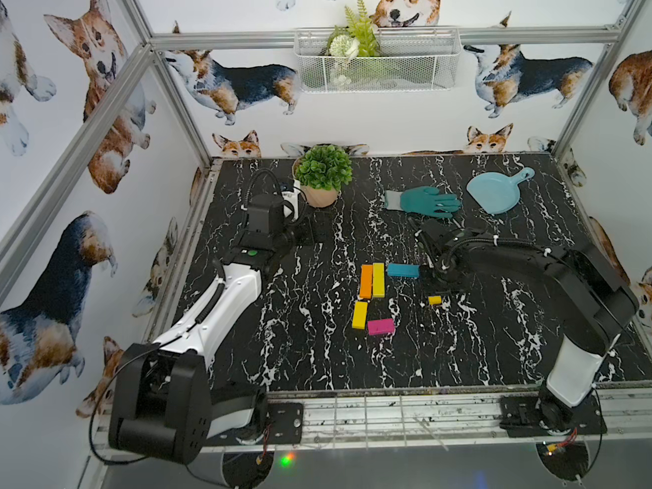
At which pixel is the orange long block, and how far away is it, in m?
(366, 273), 0.960 m
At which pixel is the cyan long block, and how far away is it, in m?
(393, 270), 0.974 m
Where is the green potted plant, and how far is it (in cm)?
(321, 176), 97.2 cm
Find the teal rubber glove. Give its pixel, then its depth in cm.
(432, 202), 110.2 cm
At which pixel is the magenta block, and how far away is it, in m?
(380, 326), 0.877 m
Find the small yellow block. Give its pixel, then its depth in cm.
(360, 309), 90.0 cm
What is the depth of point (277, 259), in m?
0.653
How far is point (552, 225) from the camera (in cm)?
107.0
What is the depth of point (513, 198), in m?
1.133
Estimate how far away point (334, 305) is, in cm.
91.9
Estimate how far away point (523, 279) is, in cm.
57.4
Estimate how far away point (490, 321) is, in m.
0.890
